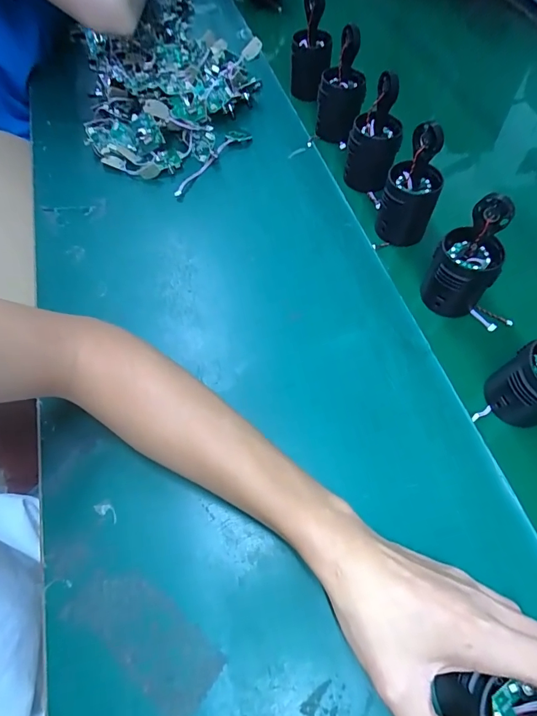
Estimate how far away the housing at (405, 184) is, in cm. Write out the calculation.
Edges: (434, 121), (392, 246)
Physical size ≈ 13.4 cm
Size in pixels = √((434 - 392)² + (246 - 121)²) = 132 px
Focal length ≈ 410 px
Distance = focal length · physical size / size in pixels = 410 · 13.4 / 132 = 41.6 cm
